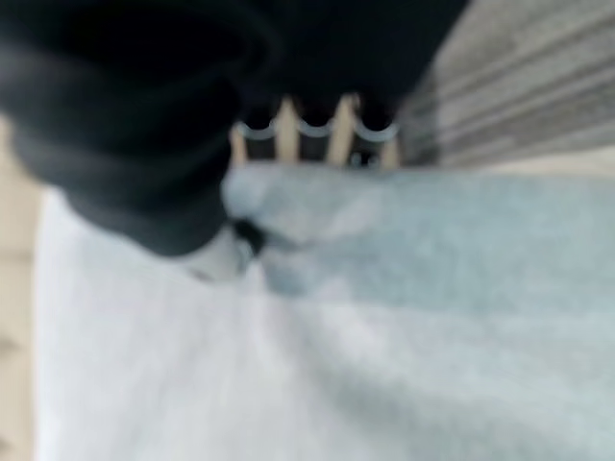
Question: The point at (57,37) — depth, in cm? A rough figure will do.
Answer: Around 6 cm

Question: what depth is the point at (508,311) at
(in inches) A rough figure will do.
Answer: Around 6 in

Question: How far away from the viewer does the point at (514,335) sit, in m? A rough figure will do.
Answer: Around 0.15 m

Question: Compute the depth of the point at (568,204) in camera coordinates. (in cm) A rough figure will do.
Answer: Around 14 cm

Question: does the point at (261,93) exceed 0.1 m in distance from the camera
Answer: No

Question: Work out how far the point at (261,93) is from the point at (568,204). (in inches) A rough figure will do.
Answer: Around 6 in

